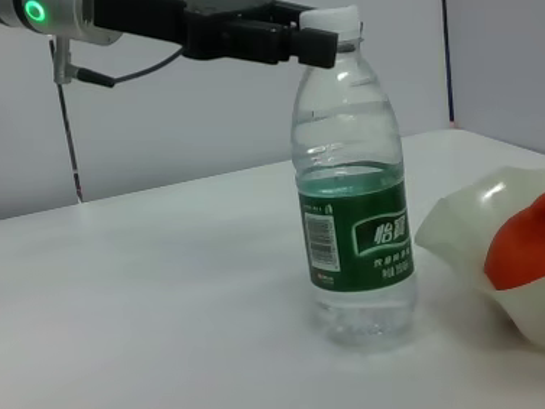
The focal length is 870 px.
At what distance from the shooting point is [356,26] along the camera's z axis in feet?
1.50

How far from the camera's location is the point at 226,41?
0.45m

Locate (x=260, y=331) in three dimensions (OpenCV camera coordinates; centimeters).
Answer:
(-0.7, 7.6, 52.9)

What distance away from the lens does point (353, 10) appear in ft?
1.51

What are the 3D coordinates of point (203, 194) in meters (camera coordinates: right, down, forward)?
(-0.065, -0.009, 0.820)

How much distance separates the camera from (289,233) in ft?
2.27

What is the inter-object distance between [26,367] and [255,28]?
0.24 metres

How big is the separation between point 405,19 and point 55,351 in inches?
21.08

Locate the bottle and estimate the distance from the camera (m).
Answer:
(356,221), 0.467 m

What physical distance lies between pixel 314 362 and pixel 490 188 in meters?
0.17

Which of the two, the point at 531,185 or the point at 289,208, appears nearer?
the point at 531,185

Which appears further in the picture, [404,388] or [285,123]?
[285,123]

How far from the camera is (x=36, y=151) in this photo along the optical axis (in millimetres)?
841

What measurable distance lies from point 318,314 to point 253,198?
289 millimetres

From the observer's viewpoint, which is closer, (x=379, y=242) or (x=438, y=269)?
(x=379, y=242)

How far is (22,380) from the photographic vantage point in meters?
0.51

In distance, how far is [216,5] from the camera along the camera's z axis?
0.46m

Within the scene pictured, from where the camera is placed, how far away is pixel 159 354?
515 mm
